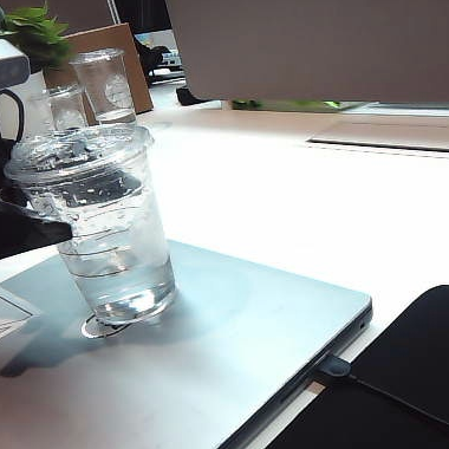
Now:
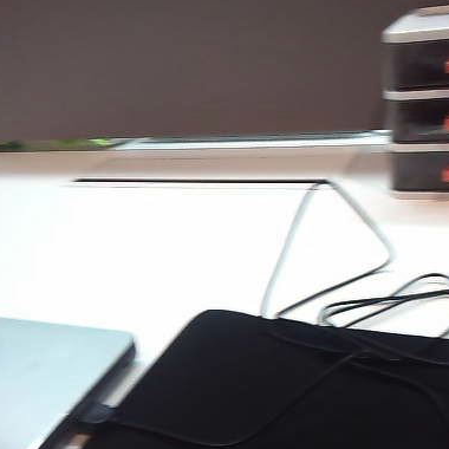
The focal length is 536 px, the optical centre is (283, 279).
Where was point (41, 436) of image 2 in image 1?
[287, 377]
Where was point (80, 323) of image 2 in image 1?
[315, 277]
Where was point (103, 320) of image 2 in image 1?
[336, 278]
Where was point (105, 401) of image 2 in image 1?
[342, 355]
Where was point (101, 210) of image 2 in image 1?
[334, 171]
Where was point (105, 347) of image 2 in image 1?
[344, 305]
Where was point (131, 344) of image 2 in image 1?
[369, 305]
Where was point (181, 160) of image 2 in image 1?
[416, 126]
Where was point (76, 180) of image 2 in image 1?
[311, 140]
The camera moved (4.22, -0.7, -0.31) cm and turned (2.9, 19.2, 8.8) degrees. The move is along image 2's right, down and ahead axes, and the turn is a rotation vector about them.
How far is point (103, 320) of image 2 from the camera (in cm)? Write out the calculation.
In image 1: (336, 278)
Lens distortion: small
Corrected for the turn = (336, 278) rotated by (-2.9, -19.2, -8.8) degrees = (156, 311)
Parallax in x = 156 - 103 = 53 px
Pixels from centre = 156 - 283 = -127 px
Depth = (focal length · move right - pixels from centre · move ahead) / parallax = (536 · 4.22 - (-127) · (-0.31)) / 53 = (2261.92 - 39.37) / 53 = 2222.55 / 53 = 41.9 cm
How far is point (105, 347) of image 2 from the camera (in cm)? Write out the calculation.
In image 1: (344, 305)
Lens distortion: small
Corrected for the turn = (344, 305) rotated by (-2.9, -19.2, -8.8) degrees = (168, 337)
Parallax in x = 168 - 105 = 63 px
Pixels from centre = 168 - 283 = -115 px
Depth = (focal length · move right - pixels from centre · move ahead) / parallax = (536 · 4.22 - (-115) · (-0.31)) / 63 = (2261.92 - 35.65) / 63 = 2226.27 / 63 = 35.3 cm
